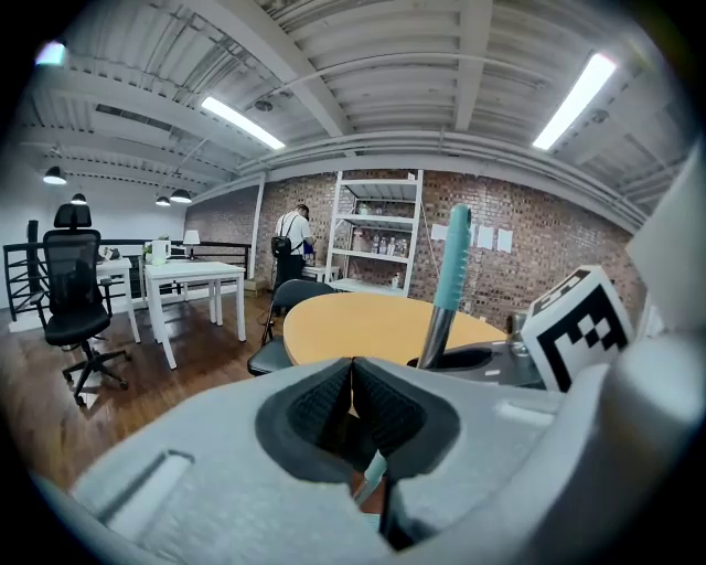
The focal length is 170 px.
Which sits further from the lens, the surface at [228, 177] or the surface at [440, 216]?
the surface at [228, 177]
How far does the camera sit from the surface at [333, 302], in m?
0.85 m
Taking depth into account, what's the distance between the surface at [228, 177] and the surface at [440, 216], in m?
5.15 m
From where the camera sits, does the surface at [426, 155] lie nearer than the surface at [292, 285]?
no
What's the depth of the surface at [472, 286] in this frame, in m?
2.02 m
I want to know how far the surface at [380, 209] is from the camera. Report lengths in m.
2.13 m
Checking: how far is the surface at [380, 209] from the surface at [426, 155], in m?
1.19 m
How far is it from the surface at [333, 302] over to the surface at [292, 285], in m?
0.38 m
